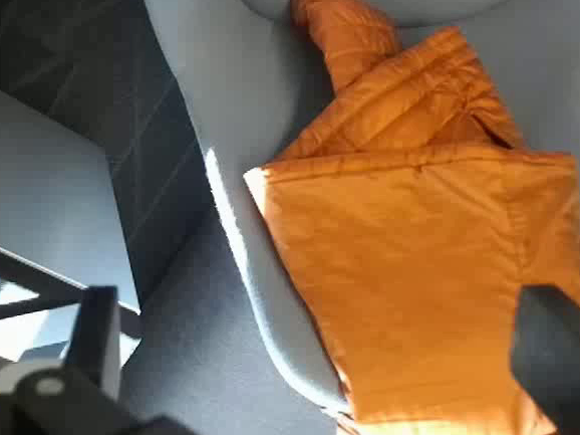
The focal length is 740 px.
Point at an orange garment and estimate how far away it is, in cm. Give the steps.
Location: (420, 214)
Opposite edges: (286, 266), (568, 155)
Span in the image = sqrt((568 - 286)^2 + (266 - 155)^2) = 303 px
True span: about 31.4 cm
Depth = focal length * true span / span in the image = 740 * 31.4 / 303 = 76.7 cm
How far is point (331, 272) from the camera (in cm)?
76.7
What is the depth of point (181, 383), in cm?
136.7
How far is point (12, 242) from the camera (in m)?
0.897
